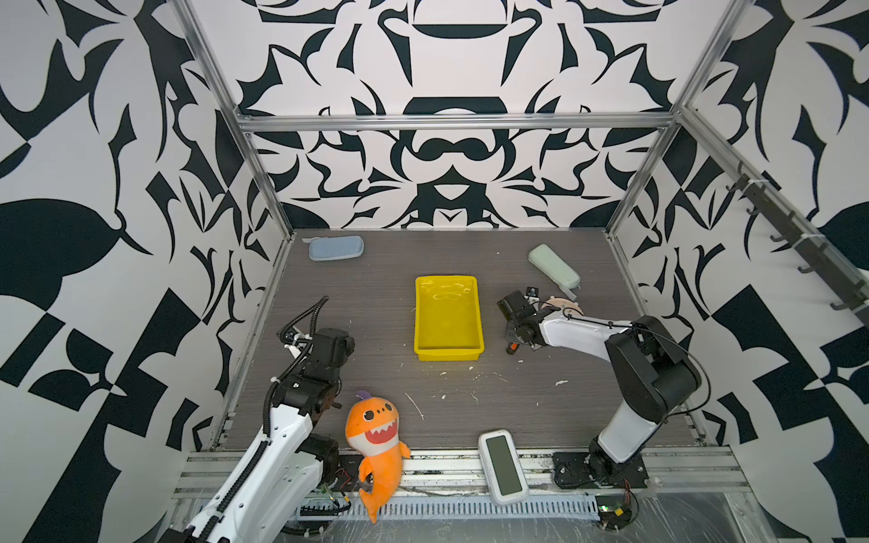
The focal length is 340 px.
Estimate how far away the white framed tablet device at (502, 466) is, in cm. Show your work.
Physical span ≈ 8.3 cm
Edges: (483, 472), (521, 461)
Span in pixels = √((521 − 483)² + (472 − 461)²) = 40 px
Depth = focal length × physical span / span in pixels = 340 × 8.3 / 40 = 70.6 cm
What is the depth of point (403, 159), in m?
1.062
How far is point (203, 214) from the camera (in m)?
0.840
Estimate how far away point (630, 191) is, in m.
1.134
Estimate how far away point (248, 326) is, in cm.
104.4
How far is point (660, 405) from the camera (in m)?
0.465
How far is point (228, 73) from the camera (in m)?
0.871
